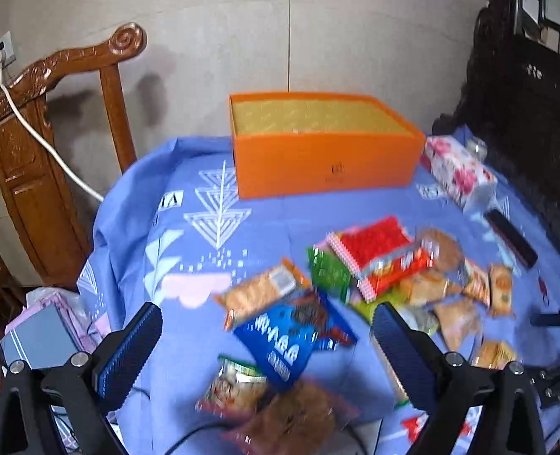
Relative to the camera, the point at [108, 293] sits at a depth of 368 mm.
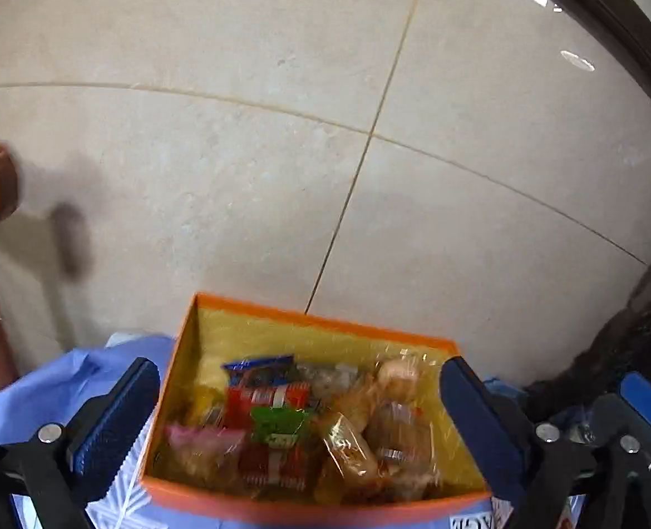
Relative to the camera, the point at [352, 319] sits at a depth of 401 mm.
